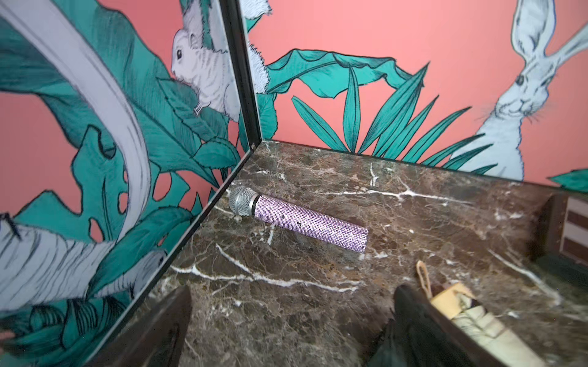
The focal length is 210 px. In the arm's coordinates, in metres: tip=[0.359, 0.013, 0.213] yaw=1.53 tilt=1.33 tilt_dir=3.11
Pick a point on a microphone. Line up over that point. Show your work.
Microphone: pixel (270, 209)
Spot straight below the gripper: below the picture
Gap right in the picture ≈ -0.035 m
Gap up in the picture ≈ 0.187 m
Picture right, in the arm's axes = (cos(yaw), sin(yaw)) = (cos(1.53), sin(1.53)) = (0.041, 0.999)
Picture up, in the arm's axes = (-sin(yaw), cos(yaw)) = (-0.999, 0.041)
Move = gap right × picture right + gap up × picture up = -0.035 × (0.041, 0.999) + 0.187 × (-0.999, 0.041) = (-0.188, -0.027) m
New position = tip + move = (0.359, 0.013) + (-0.188, -0.027) = (0.171, -0.014) m
Distance to move = √((-0.188)² + (-0.027)²) = 0.190 m
Lined up before the move (within 0.02 m)? 0.190 ≥ 0.02, so no
